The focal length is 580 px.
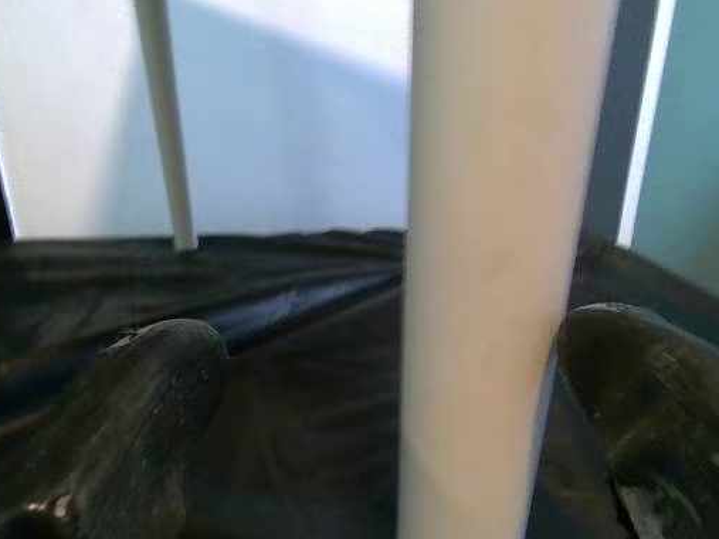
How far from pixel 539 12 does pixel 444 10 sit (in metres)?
0.014

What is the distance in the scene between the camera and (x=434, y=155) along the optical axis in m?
0.097

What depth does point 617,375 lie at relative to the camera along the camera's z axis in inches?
3.26

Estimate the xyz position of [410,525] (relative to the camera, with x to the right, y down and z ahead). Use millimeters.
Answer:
(11, 55, 122)

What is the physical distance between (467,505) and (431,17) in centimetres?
9.0

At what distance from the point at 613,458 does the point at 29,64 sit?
0.825 m

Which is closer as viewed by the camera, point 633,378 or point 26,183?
point 633,378

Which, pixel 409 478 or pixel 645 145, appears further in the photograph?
pixel 645 145

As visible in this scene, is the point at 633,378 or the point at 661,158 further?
the point at 661,158

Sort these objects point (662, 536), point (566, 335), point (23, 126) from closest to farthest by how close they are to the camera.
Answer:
1. point (662, 536)
2. point (566, 335)
3. point (23, 126)

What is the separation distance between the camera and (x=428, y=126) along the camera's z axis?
9.7cm

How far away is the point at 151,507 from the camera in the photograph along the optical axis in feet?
0.228

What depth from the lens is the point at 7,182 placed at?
0.745 meters

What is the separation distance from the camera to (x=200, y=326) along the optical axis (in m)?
0.092

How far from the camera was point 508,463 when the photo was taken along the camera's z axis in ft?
0.364

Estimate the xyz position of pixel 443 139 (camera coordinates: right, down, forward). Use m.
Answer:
(0.014, -0.021, 0.095)

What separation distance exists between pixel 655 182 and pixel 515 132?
0.863 meters

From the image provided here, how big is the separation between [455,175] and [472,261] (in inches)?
0.59

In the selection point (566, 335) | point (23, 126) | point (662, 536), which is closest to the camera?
point (662, 536)

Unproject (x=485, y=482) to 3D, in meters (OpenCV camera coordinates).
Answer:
(0.025, 0.042, 0.111)

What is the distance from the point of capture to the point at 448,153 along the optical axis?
0.095 m

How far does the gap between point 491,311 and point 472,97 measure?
0.118 feet

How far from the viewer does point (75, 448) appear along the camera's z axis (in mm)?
61
